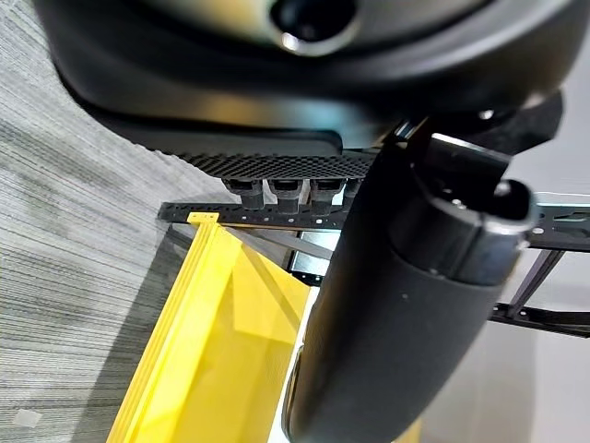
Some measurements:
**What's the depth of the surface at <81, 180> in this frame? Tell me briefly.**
Approximately 54.9 cm.

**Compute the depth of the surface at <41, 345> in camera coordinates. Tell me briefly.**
Maybe 52.7 cm.

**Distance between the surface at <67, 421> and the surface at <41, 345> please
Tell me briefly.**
About 18.6 cm, straight-line.

